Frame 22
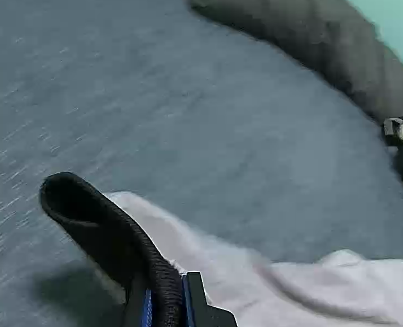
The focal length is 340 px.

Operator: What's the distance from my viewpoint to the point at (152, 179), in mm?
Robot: I'd say 338 mm.
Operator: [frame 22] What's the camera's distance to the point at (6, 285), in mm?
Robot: 203 mm.
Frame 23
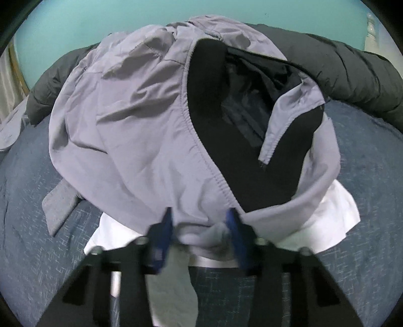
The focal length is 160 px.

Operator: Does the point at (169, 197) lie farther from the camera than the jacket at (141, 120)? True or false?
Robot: False
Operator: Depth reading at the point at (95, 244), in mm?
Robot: Depth: 121 mm.
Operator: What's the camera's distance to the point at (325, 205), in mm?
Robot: It's 130 mm away.
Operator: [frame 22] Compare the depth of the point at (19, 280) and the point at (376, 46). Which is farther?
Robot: the point at (376, 46)
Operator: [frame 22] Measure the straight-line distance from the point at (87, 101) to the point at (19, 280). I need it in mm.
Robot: About 222 mm, straight-line.
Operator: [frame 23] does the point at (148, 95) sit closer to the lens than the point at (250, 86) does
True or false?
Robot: True
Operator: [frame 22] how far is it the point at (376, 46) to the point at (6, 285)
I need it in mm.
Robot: That's roughly 930 mm.
